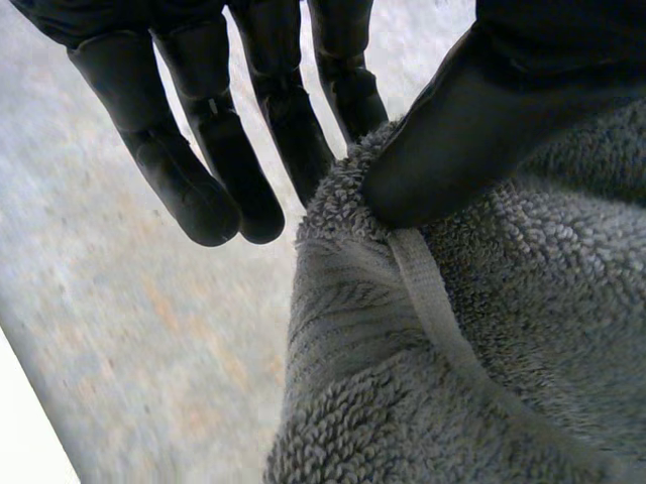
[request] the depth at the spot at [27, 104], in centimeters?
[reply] The distance from the camera to the spot at [27, 104] is 73.6 centimeters.
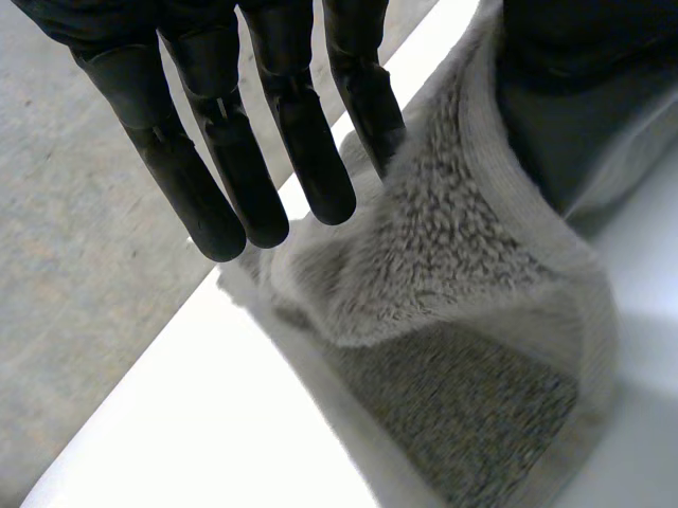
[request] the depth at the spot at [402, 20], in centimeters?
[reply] The distance from the camera to the spot at [402, 20] is 77.0 centimeters.
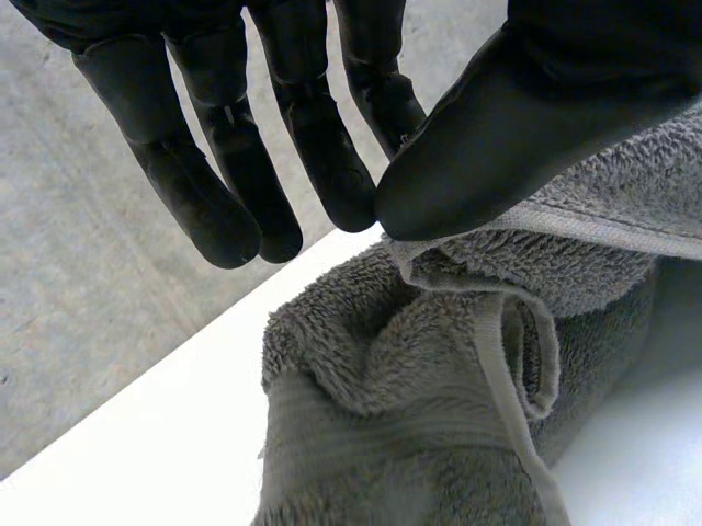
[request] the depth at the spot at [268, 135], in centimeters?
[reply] The distance from the camera to the spot at [268, 135] is 72.0 centimeters.
